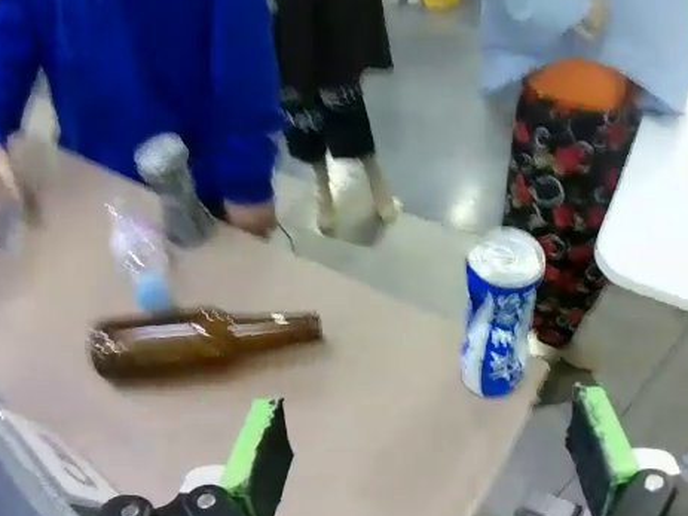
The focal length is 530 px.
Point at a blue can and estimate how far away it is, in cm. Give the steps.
Pixel: (502, 313)
Edge pixels: (465, 310), (532, 314)
Size in the image = √((532 - 465)² + (314 - 310)²) = 67 px
Physical size ≈ 4.6 cm
Depth = focal length · physical size / size in the image = 530 · 4.6 / 67 = 36.4 cm
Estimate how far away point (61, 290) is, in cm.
48.8
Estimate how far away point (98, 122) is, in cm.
70.9
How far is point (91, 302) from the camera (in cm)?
47.7
